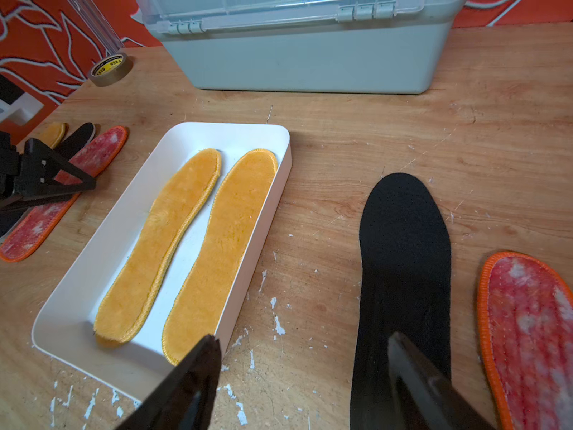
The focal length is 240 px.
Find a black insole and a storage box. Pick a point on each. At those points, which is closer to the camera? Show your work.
Black insole: pixel (404, 233), depth ≈ 23.4 cm
Storage box: pixel (265, 45), depth ≈ 32.4 cm
Depths: 23.4 < 32.4
Answer: black insole
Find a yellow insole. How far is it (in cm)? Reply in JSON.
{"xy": [129, 299], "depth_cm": 24.9}
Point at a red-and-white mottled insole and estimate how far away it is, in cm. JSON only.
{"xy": [547, 364], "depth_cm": 16.7}
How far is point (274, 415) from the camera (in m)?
0.19
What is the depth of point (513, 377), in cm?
16.7
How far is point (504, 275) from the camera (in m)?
0.20
